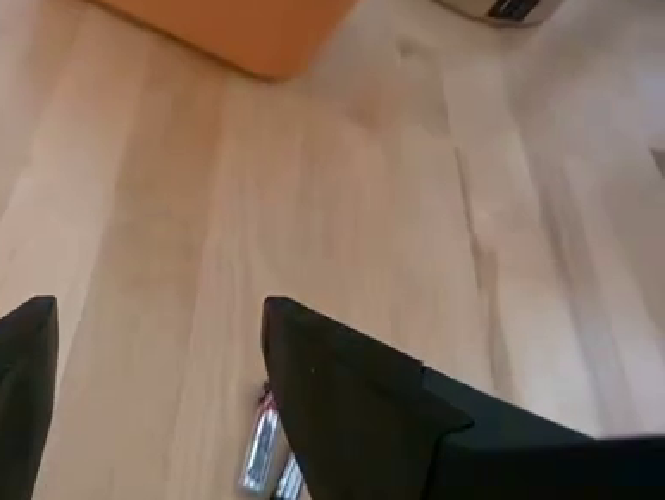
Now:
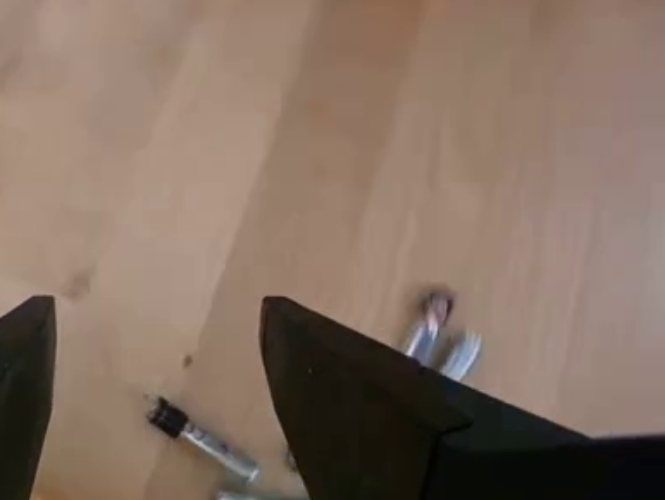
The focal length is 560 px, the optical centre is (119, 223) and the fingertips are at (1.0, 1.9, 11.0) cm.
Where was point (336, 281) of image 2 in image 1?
[174, 390]
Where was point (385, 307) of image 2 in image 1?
[226, 411]
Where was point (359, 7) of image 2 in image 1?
[162, 153]
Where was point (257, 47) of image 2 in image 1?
[78, 188]
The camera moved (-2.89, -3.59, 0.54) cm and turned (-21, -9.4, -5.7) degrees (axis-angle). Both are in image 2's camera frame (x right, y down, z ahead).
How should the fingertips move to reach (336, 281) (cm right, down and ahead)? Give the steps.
Match in image 1: (174, 390)
Lens distortion: small
Corrected for the turn = (174, 390) rotated by (21, 9.4, 5.7) degrees = (259, 191)
Parallax in y = 191 − 281 = -90 px
Pixels from centre = 191 − 223 = -32 px
Depth = (focal length × move down − pixels from centre × move ahead) ÷ parallax = (560 × (-3.59) − (-32) × 0.54) ÷ (-90) = (-2010.4 − (-17.28)) ÷ (-90) = -1993.12 ÷ (-90) = 22.1 cm
Right of the camera = (x − centre x) × depth ÷ focal length = (336 − 119) × 22.1 ÷ 560 = 8.6 cm
Down from the camera = (y − centre y) × depth ÷ focal length = (281 − 223) × 22.1 ÷ 560 = 2.3 cm
From the fingertips = (right, down, depth) − fingertips = (8.6, 2.3, 22.1) − (1.0, 1.9, 11.0) = (7.6, 0.4, 11.1) cm
Between the fingers? no
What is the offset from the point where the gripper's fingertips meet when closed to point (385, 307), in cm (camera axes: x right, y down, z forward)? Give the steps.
Match in image 1: (226, 411)
Lens distortion: small
Corrected for the turn = (226, 411) rotated by (21, 9.4, 5.7) degrees = (308, 216)
Parallax in y = 216 − 307 = -91 px
Pixels from centre = 216 − 223 = -7 px
Depth = (focal length × move down − pixels from centre × move ahead) ÷ parallax = (560 × (-3.59) − (-7) × 0.54) ÷ (-91) = (-2010.4 − (-3.78)) ÷ (-91) = -2006.62 ÷ (-91) = 22.1 cm
Right of the camera = (x − centre x) × depth ÷ focal length = (385 − 119) × 22.1 ÷ 560 = 10.5 cm
Down from the camera = (y − centre y) × depth ÷ focal length = (307 − 223) × 22.1 ÷ 560 = 3.3 cm
From the fingertips = (right, down, depth) − fingertips = (10.5, 3.3, 22.1) − (1.0, 1.9, 11.0) = (9.5, 1.4, 11.1) cm
Between the fingers? no
